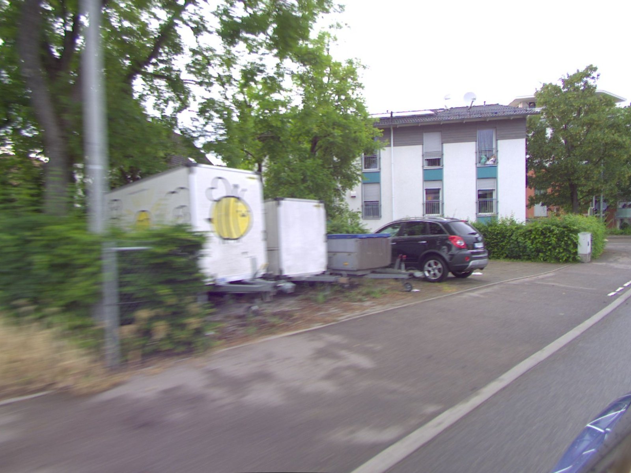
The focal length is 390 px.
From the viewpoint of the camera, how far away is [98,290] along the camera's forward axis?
3.89m

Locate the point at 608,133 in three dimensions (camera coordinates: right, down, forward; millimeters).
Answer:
(17464, -5931, 24850)

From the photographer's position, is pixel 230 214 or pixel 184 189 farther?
pixel 230 214

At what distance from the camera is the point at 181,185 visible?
6248 mm

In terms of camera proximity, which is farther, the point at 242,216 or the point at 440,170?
the point at 440,170

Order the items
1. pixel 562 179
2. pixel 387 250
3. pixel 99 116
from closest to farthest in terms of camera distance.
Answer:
pixel 99 116 → pixel 387 250 → pixel 562 179

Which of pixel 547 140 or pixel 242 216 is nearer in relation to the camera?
pixel 242 216

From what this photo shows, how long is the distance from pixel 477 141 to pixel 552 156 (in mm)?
6895

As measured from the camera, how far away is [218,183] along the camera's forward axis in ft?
21.3

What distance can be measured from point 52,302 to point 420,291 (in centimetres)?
773

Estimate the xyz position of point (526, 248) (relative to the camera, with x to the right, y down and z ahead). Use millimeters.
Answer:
(9409, 502, 18397)

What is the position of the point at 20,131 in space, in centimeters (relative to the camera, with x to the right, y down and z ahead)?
(-806, -277, 1005)

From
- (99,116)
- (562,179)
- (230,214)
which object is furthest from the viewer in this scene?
(562,179)

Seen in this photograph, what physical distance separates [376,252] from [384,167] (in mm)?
16052

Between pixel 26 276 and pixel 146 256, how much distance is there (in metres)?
1.32

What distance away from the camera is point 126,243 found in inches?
155

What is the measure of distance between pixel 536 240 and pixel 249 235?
1570cm

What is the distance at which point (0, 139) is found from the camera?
9434 millimetres

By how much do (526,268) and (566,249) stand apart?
13.9 feet

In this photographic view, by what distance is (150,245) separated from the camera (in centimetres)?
402

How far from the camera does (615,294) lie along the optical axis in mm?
9394

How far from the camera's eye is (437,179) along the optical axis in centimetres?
2433

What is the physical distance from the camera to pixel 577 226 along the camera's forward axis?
17255 mm
